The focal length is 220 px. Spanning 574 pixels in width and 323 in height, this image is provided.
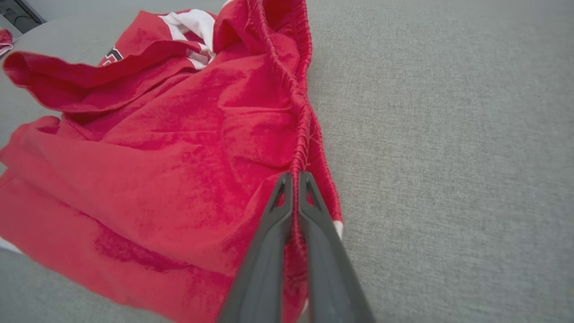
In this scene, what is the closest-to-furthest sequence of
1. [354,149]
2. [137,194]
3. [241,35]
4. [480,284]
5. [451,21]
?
[480,284]
[137,194]
[354,149]
[241,35]
[451,21]

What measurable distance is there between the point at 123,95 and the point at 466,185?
0.25 meters

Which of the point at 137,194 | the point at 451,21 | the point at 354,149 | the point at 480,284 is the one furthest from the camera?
the point at 451,21

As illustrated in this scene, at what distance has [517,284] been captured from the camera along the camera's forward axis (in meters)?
0.10

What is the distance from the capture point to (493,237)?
11.1 centimetres

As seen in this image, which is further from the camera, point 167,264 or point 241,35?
point 241,35

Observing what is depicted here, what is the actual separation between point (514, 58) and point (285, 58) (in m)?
0.19

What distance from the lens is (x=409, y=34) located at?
20.4 cm

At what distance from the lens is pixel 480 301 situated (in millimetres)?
100

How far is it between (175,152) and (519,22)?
330 millimetres

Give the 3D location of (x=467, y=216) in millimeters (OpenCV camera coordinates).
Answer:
(97, 30, 117)

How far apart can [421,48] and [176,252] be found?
24.0 centimetres

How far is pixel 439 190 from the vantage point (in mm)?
126

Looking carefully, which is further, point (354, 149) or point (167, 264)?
point (354, 149)

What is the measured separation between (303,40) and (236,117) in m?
0.08

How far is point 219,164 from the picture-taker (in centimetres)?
13.8

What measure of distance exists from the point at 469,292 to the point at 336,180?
83 mm

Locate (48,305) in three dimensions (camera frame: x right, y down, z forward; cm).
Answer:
(-15.0, 9.0, 12.9)

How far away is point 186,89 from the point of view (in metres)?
0.15

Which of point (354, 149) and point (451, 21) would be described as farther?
point (451, 21)

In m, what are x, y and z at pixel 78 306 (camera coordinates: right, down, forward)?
(-0.125, 0.087, 0.125)

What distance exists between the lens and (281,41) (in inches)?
6.55

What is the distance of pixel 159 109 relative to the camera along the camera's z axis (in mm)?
153
